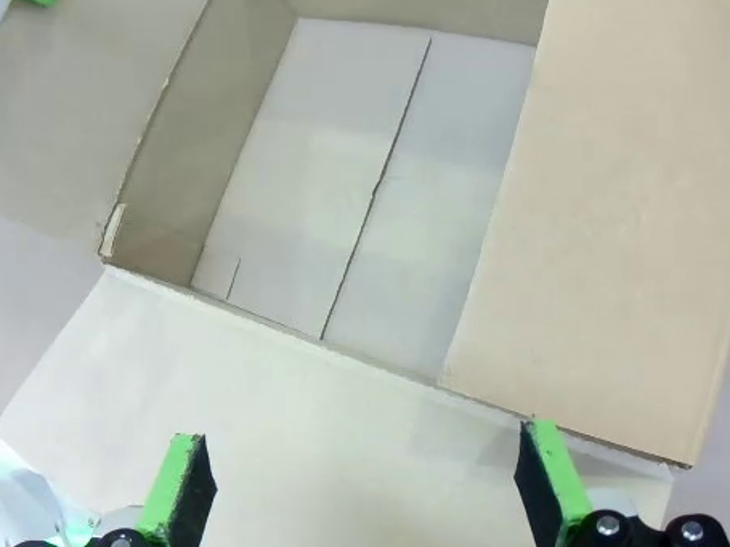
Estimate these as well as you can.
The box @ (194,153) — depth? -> 0.399 m
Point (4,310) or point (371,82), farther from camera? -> Point (4,310)
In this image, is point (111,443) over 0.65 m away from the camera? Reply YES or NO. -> NO
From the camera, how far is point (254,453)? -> 0.259 m
